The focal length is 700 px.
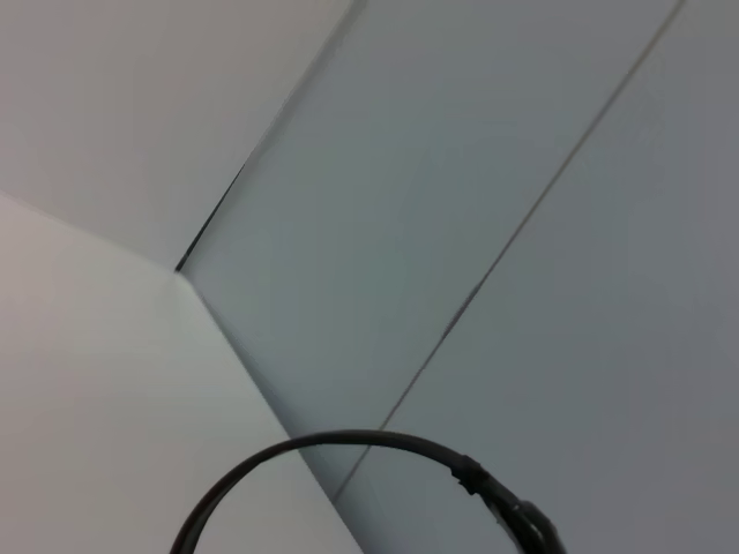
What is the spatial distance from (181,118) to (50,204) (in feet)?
0.530

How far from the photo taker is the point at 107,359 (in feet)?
1.738

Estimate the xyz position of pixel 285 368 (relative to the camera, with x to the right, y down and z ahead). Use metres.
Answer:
(-0.086, 0.085, 0.656)

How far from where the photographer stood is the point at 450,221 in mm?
574

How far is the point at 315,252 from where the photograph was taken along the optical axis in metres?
0.682

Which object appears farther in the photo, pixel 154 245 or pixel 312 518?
pixel 154 245

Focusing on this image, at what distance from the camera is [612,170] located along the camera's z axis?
0.484 m

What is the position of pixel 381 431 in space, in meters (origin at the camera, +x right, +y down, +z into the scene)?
(0.003, 0.120, 0.550)

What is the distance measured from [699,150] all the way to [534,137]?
13.2 cm

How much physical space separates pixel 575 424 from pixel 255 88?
0.518m

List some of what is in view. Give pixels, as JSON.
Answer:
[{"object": "handle", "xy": [345, 438]}]

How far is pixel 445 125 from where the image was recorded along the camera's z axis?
617mm

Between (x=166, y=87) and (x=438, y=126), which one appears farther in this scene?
(x=166, y=87)

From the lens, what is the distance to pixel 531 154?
1.772 ft

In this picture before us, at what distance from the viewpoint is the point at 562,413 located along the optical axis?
1.470 feet

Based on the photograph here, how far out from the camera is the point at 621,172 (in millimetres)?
478

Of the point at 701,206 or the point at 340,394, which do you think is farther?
the point at 340,394

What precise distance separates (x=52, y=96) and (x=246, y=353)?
12.26 inches
